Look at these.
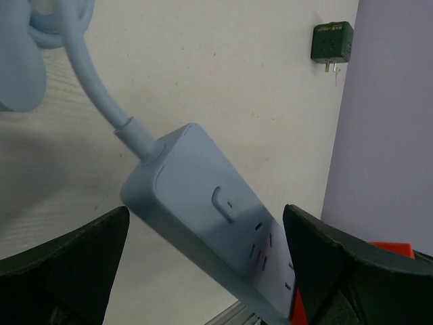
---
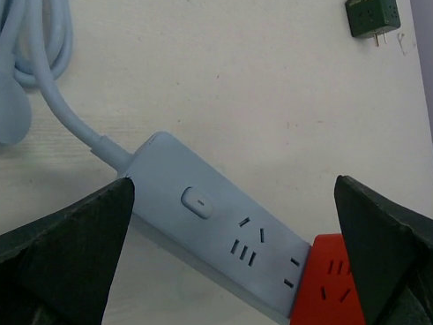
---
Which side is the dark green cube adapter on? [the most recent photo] right
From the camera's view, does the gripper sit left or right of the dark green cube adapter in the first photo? left
